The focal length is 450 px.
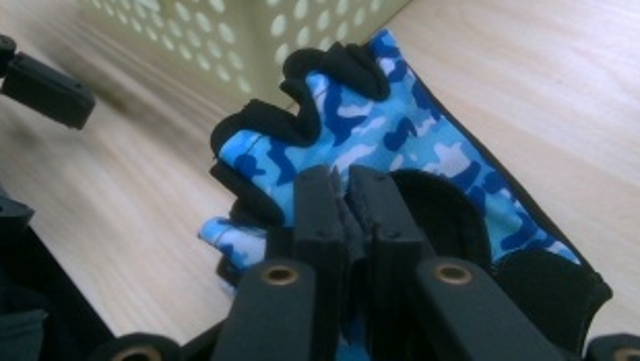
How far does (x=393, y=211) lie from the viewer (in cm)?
8.3

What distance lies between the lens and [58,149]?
233 mm

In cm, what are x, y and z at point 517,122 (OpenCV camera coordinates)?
(9.5, -2.8, 22.1)

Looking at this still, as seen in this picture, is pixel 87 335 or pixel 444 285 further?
pixel 87 335

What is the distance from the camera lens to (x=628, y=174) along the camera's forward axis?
0.200 metres

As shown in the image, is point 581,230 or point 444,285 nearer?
point 444,285

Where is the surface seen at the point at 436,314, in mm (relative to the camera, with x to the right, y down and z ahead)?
(16, 18, 62)

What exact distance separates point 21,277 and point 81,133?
0.457 ft

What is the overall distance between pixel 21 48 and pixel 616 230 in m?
0.352

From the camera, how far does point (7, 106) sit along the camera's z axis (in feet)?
0.839

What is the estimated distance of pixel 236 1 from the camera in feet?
0.551

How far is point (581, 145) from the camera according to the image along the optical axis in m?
0.211

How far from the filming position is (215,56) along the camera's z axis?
0.216 metres

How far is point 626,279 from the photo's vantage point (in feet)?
0.573

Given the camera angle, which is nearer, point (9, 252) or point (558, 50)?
point (558, 50)

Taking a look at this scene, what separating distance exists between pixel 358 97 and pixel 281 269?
99 mm

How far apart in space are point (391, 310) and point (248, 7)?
0.136m

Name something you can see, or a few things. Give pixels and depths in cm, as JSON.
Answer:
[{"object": "blue camouflage fabric glove", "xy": [397, 130], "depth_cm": 15.4}]
